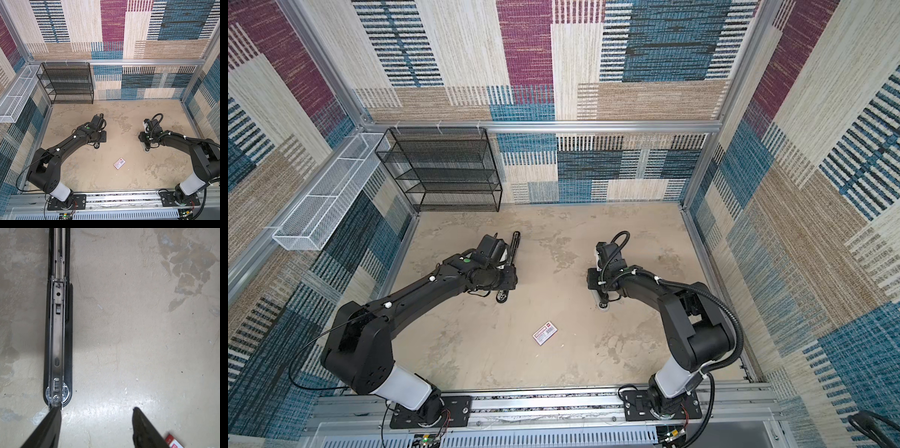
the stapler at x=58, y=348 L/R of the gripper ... left
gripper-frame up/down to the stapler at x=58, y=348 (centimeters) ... up 1.4
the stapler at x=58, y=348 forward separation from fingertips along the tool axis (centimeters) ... 6.7
